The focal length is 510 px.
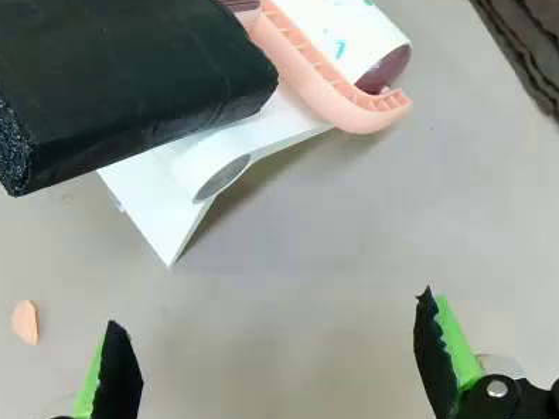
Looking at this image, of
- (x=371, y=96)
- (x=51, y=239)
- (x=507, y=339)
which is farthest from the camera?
(x=51, y=239)

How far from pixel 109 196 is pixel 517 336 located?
216 millimetres

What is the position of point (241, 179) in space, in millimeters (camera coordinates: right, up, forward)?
(-18, 15, 245)

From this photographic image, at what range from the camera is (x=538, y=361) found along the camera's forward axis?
0.743 feet

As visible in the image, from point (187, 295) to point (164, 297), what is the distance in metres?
0.012

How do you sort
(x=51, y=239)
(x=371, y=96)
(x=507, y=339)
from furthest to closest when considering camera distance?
1. (x=51, y=239)
2. (x=507, y=339)
3. (x=371, y=96)

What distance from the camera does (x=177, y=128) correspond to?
126 millimetres

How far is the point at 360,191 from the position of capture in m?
0.240

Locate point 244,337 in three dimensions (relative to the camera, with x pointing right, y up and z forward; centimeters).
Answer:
(-1.7, -6.2, 24.0)

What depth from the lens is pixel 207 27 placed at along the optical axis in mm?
138

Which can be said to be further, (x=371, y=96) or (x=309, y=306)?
(x=309, y=306)

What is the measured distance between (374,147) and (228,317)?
10.7cm

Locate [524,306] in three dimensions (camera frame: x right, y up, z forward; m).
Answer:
(0.120, -0.048, 0.229)

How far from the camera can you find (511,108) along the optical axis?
23.6cm

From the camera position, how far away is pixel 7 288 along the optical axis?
0.826 ft

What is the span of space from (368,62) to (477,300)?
0.413 feet

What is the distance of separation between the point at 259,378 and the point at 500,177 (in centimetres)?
15.2

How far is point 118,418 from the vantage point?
11.4 centimetres

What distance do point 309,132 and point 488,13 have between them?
0.137 metres

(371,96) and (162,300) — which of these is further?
(162,300)

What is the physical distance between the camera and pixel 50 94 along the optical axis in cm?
9.7

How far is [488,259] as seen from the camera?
0.762ft
